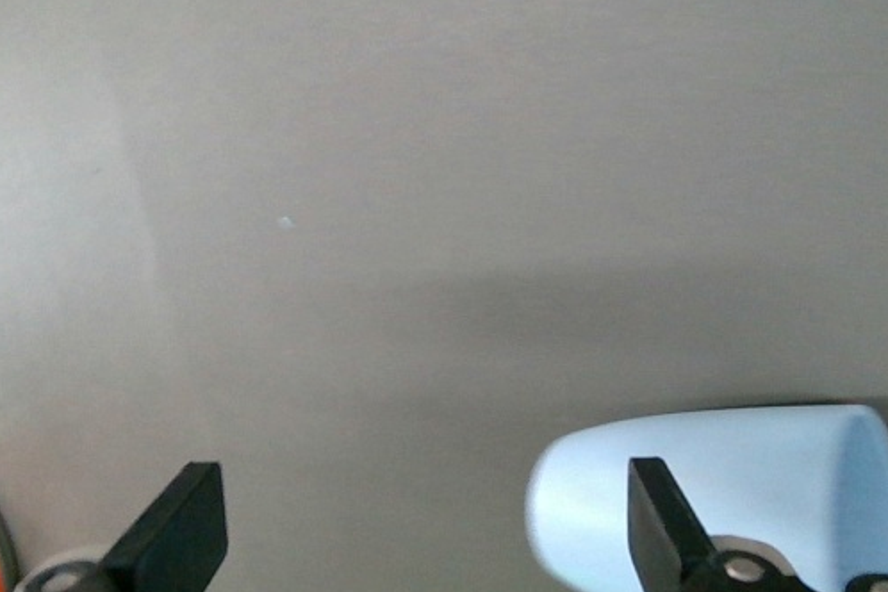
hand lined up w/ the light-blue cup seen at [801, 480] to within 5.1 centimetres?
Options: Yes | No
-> No
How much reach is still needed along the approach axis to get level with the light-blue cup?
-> 2 centimetres
